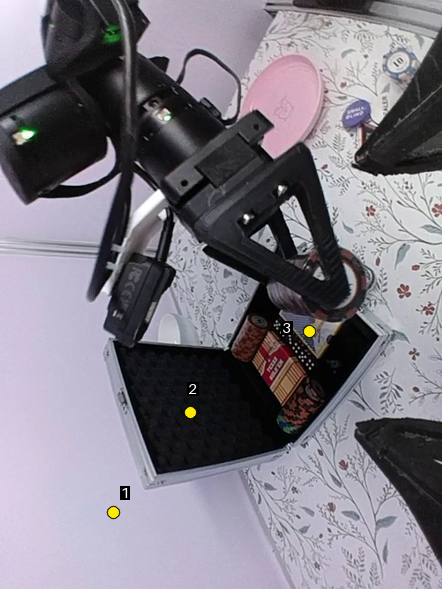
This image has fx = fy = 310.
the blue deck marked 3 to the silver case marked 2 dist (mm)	183
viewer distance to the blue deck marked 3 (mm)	383
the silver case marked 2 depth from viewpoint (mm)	383
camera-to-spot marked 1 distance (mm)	415
